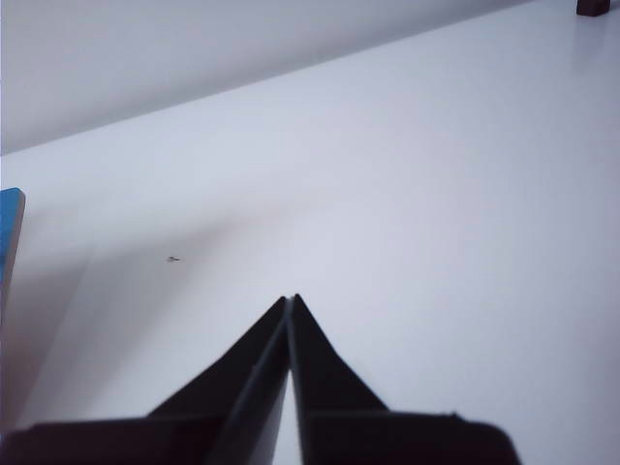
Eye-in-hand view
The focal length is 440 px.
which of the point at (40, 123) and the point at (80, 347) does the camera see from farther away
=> The point at (40, 123).
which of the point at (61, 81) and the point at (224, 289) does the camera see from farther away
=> The point at (61, 81).
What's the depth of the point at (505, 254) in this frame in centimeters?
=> 23.6 cm.
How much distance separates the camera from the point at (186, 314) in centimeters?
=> 25.5 cm.
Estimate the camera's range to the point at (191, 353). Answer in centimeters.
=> 23.2 cm.
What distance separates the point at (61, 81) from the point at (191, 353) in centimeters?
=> 43.9 cm.
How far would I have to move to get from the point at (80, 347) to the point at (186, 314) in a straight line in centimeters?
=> 6.3 cm.
